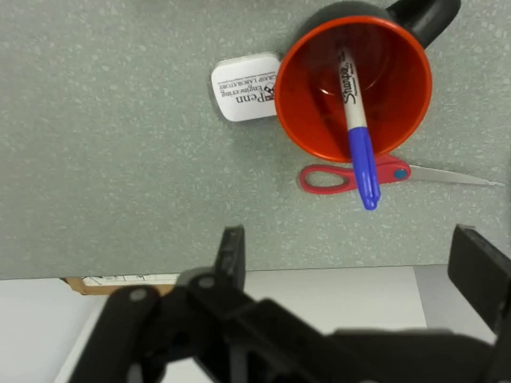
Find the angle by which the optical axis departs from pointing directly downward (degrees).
38 deg
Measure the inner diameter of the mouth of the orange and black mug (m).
0.082 meters
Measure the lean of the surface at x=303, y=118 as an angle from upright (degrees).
5 deg
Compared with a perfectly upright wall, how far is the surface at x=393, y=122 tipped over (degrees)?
7 deg
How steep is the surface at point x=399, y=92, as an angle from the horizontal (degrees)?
81 deg
